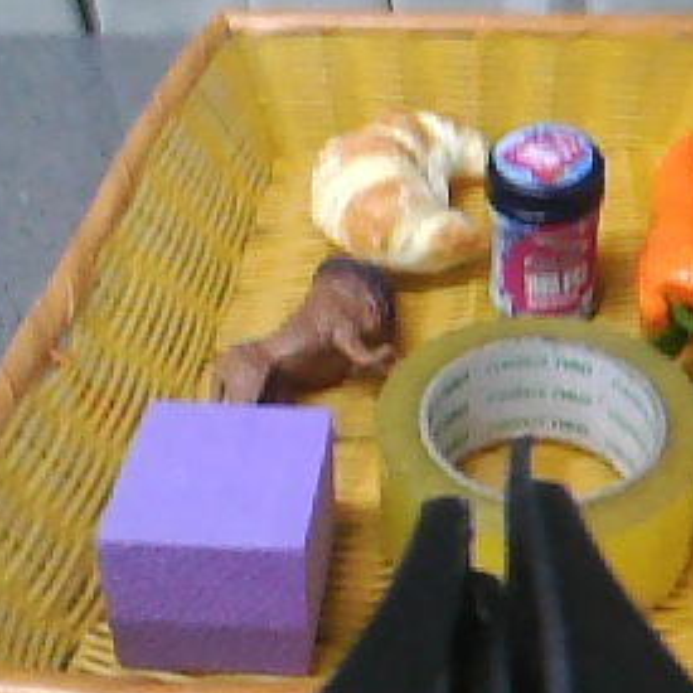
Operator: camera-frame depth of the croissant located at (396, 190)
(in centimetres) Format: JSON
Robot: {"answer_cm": 53.7}
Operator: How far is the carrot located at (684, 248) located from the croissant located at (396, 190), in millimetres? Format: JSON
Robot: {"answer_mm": 126}
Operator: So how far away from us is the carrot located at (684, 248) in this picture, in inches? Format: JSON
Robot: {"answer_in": 20.0}
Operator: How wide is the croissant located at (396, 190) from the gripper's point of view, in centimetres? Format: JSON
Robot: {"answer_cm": 6.7}
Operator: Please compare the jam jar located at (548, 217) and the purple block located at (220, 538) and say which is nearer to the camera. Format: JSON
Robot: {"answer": "purple block"}
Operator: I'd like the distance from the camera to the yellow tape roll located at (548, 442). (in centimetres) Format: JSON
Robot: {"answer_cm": 47.0}
